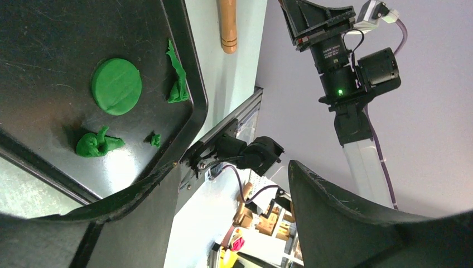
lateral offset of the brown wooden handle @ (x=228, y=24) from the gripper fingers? 1.2 cm left, more or less.
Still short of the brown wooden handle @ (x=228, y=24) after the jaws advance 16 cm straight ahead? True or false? true
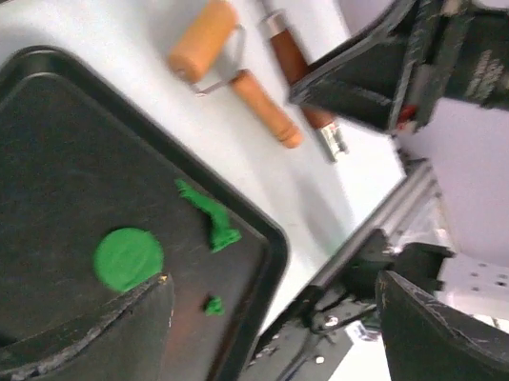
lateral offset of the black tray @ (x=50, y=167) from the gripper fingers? 19.9 cm left, more or less.
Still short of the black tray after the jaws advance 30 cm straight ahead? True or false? false
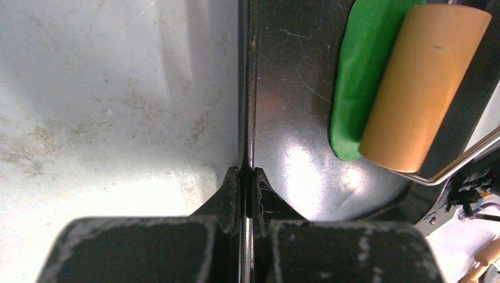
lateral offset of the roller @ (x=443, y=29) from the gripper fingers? 10.5 cm right, more or less.
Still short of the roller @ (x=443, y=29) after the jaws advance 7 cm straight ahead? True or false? false
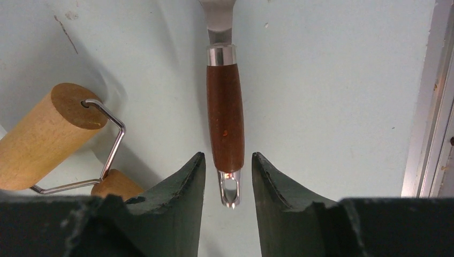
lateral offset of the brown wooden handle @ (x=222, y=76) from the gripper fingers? 0.3 cm left, more or less.
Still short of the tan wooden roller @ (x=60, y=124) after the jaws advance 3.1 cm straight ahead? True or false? false
